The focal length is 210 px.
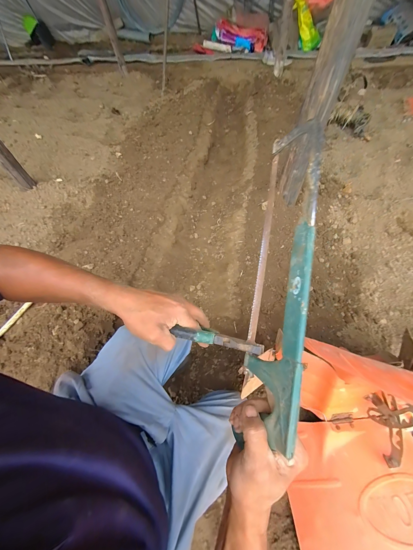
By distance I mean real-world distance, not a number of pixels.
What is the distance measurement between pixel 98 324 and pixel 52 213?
0.977 meters

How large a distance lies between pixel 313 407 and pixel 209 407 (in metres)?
0.294

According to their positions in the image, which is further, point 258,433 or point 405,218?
point 405,218

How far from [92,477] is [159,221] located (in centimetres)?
109.4

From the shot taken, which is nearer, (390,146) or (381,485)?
(381,485)

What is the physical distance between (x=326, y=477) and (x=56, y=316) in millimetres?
1056

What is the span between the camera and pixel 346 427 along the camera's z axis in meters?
0.571

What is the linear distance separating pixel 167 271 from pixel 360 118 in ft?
6.253

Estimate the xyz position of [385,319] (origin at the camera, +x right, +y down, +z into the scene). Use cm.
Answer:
(75.1, 18.5, 87.0)

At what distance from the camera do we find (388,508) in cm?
48.4

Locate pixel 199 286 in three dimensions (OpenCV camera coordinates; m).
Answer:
(-0.041, 0.063, 1.144)

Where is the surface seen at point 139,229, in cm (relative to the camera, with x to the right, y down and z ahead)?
(-36.7, -25.1, 114.0)

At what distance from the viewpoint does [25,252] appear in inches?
12.79

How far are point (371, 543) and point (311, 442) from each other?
19.1 cm

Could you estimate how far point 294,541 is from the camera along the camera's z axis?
1.735 feet

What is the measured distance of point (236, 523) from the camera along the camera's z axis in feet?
0.748

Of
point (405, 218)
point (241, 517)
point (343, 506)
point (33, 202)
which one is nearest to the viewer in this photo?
point (241, 517)

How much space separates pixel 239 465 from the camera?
0.223 meters

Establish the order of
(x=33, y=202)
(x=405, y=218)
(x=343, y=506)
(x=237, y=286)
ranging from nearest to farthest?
1. (x=343, y=506)
2. (x=237, y=286)
3. (x=405, y=218)
4. (x=33, y=202)

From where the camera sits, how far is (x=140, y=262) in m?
1.020

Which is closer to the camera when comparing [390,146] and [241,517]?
[241,517]

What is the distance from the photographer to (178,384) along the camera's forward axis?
2.859ft

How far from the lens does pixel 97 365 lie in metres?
0.496
